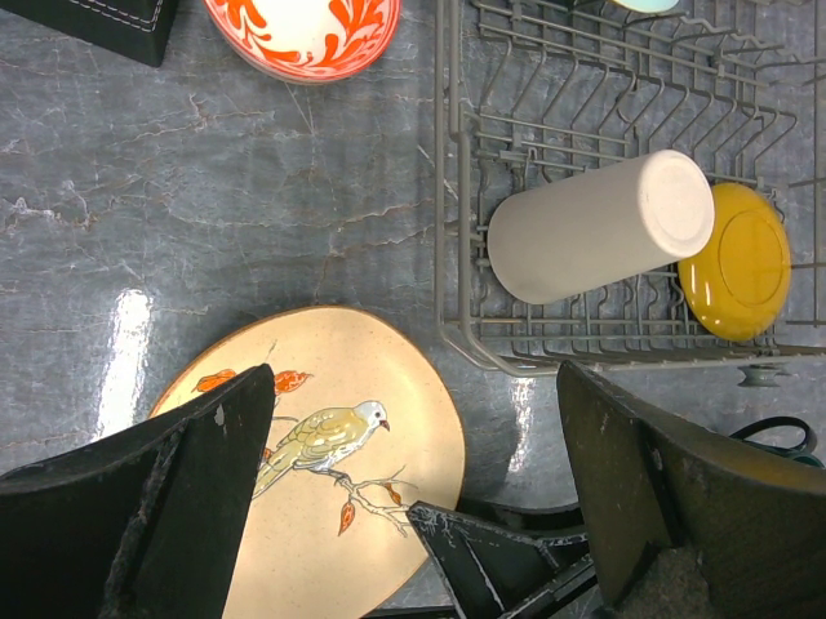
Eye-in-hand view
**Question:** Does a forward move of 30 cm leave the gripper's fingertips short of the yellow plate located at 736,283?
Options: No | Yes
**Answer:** No

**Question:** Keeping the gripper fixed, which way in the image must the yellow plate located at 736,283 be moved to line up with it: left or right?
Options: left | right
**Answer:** left

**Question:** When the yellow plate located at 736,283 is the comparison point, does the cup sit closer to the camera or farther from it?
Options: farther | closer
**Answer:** closer

